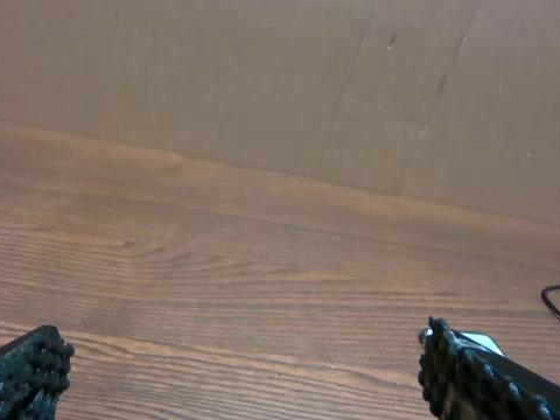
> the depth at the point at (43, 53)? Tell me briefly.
The estimated depth of the point at (43, 53) from the camera is 51.3 centimetres.
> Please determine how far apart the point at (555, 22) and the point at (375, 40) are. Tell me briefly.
The straight-line distance between the point at (555, 22) and the point at (375, 40) is 25.8 centimetres.
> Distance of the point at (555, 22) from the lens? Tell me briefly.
The range from the camera to the point at (555, 22) is 57.2 centimetres.
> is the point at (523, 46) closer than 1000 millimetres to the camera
yes
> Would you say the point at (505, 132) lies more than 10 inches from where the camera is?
yes
